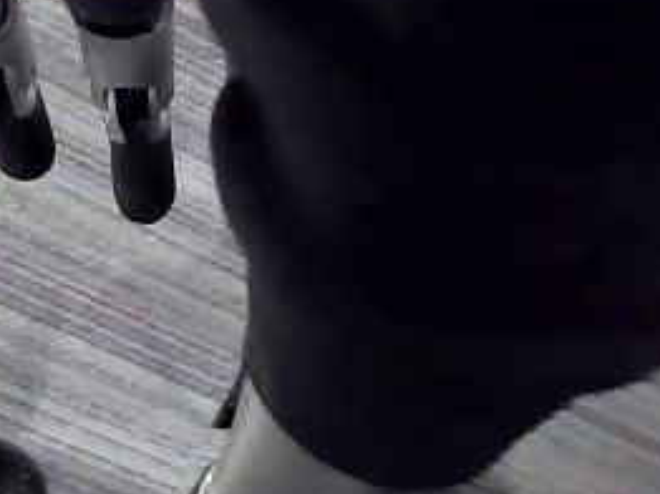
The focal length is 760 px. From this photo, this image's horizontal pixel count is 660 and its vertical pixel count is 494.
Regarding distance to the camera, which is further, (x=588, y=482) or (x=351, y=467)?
(x=588, y=482)

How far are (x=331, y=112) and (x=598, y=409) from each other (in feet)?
2.184

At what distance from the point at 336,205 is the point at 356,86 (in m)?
0.012

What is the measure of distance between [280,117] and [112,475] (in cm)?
52.1

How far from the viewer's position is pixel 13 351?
52.4cm

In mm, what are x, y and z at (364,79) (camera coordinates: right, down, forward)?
(2, -13, 64)

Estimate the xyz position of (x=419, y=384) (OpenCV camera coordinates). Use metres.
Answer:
(0.010, 0.015, 0.086)

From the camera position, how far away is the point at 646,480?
68.5 centimetres

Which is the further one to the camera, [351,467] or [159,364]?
[159,364]

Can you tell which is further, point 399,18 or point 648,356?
point 648,356

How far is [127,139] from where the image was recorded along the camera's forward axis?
0.196 m

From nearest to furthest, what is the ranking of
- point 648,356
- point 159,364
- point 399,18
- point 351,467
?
1. point 399,18
2. point 648,356
3. point 351,467
4. point 159,364

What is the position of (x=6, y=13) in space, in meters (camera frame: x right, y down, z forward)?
(-0.056, -0.040, 0.129)

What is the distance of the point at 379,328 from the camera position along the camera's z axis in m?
0.080

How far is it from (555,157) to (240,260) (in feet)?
1.725

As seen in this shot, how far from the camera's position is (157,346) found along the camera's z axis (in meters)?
0.555

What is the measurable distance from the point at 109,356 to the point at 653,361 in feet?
1.663

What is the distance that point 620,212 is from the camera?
0.068 metres

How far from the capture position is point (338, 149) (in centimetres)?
6.9

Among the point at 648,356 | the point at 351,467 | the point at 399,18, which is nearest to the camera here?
the point at 399,18

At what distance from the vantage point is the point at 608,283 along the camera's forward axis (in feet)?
0.243

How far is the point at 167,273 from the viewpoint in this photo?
564 mm
